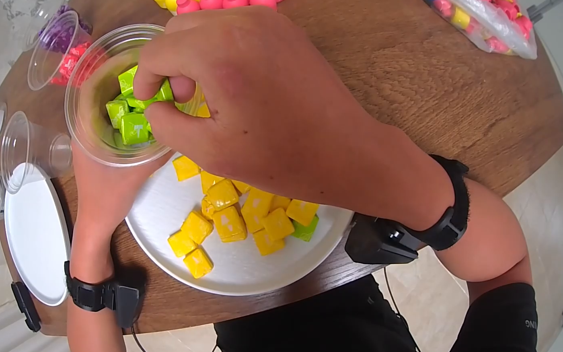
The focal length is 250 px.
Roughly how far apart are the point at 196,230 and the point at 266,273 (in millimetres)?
73

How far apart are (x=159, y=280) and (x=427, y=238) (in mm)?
258

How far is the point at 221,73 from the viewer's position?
0.252ft

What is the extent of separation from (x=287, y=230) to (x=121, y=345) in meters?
0.284

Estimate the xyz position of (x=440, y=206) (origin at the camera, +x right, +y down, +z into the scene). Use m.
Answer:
(0.095, 0.016, 0.124)

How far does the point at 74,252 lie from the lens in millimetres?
173

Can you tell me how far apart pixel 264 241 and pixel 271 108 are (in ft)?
0.470

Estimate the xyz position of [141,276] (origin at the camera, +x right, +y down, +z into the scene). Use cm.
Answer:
(-15.8, 11.3, 23.2)

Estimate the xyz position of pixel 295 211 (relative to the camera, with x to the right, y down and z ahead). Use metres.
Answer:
(0.012, 0.029, 0.198)

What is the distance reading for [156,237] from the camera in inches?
8.36

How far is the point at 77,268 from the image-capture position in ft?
0.559

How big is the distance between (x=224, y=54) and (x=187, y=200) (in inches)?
6.83

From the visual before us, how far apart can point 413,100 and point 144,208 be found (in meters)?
0.291

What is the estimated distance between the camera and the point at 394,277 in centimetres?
96.3

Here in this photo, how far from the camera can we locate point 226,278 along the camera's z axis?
0.694ft

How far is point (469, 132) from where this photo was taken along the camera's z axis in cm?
21.3

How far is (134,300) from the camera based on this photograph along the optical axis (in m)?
0.200

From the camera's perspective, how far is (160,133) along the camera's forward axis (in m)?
0.108
